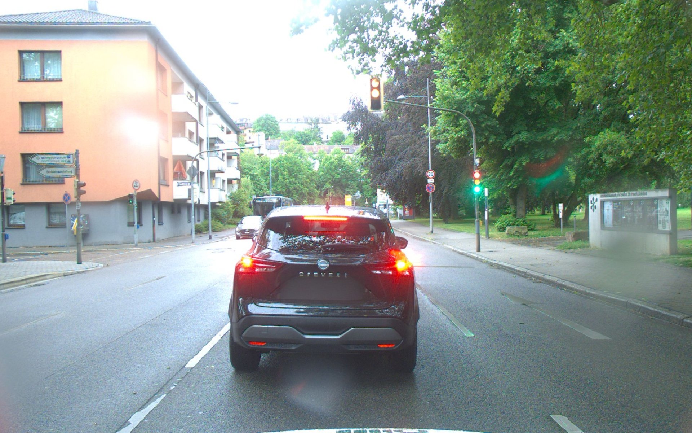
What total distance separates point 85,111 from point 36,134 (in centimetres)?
297

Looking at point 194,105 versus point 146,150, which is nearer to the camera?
point 146,150

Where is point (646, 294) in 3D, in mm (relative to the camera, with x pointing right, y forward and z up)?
(5247, 10378, -1383)

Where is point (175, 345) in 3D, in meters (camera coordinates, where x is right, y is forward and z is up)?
(-2.09, 6.91, -1.49)

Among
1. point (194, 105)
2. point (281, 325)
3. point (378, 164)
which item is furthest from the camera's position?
point (378, 164)

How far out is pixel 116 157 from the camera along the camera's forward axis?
33.2m

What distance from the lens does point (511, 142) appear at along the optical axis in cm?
3286

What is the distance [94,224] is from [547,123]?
2621 cm

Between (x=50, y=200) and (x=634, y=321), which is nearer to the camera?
(x=634, y=321)

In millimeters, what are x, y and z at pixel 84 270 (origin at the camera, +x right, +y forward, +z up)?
(-8450, 18398, -1717)

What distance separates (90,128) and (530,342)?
104ft

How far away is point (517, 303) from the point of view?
33.7 feet

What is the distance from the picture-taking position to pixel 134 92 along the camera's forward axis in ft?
109

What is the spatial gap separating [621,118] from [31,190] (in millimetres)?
32103

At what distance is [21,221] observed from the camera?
1313 inches

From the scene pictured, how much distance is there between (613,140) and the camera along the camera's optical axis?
2712cm

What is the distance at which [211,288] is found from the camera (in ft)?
40.5

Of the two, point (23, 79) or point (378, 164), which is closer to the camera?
point (23, 79)

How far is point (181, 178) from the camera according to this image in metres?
43.2

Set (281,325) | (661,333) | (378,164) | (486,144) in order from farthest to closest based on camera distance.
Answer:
(378,164) > (486,144) > (661,333) > (281,325)

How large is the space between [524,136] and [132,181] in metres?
22.0

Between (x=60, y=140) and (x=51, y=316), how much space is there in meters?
26.8

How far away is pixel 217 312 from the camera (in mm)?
9301
